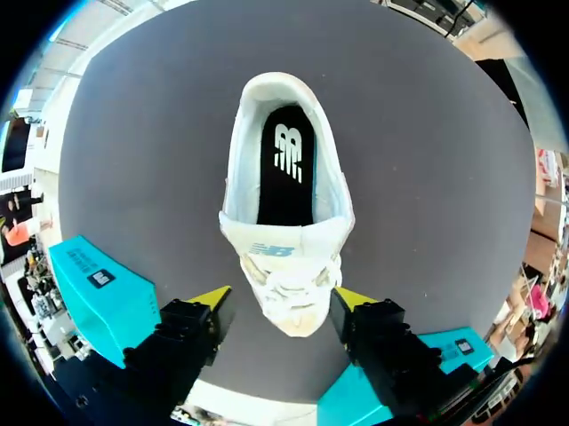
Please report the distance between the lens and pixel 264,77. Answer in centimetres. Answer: ~9.8cm
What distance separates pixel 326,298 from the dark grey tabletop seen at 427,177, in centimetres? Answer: ~21.5cm
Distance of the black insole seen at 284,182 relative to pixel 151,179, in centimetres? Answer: ~22.4cm
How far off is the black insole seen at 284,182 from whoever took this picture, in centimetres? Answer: ~18.5cm
